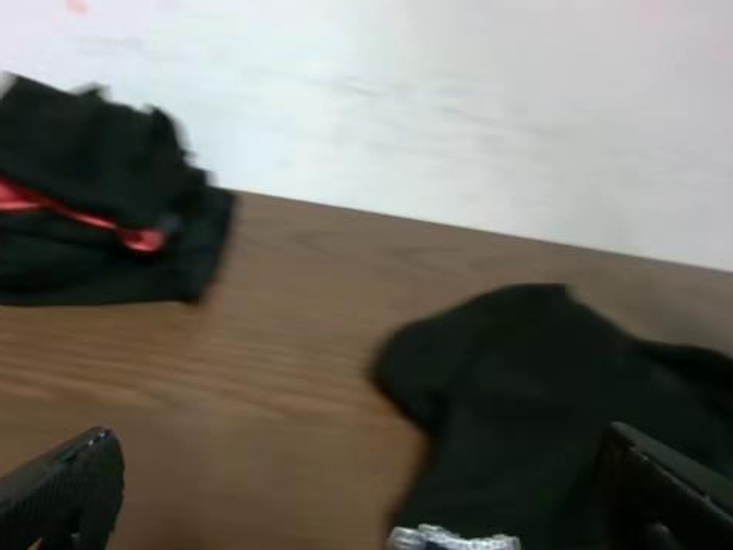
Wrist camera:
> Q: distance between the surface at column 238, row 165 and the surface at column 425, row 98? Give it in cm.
About 23.2 cm
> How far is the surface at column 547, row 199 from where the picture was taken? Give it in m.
About 0.666 m
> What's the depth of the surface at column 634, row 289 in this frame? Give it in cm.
About 63.7 cm
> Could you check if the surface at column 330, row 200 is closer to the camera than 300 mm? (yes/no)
No
